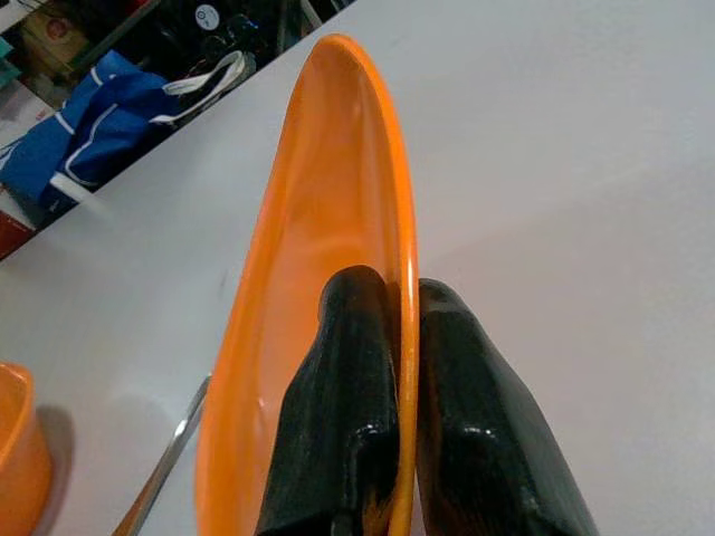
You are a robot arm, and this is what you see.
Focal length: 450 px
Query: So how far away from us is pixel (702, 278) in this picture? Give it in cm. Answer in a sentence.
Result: Looking through the camera, pixel (702, 278) is about 16 centimeters away.
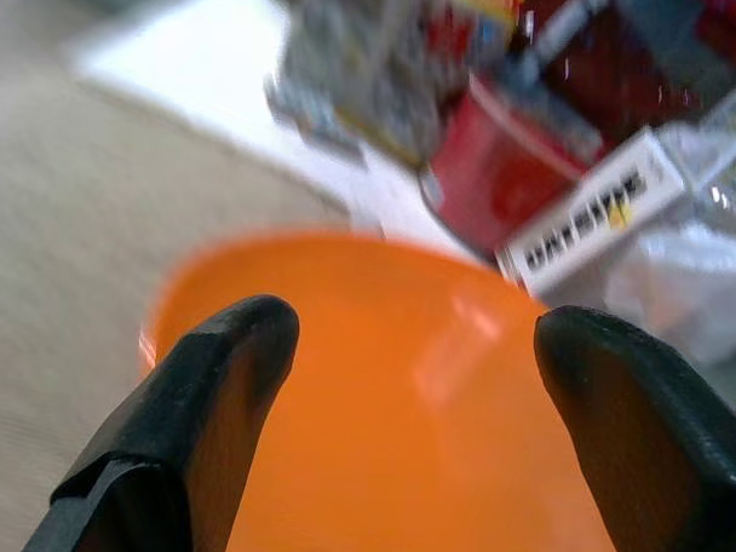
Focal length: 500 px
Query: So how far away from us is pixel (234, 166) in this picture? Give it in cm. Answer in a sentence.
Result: Looking through the camera, pixel (234, 166) is about 26 centimeters away.
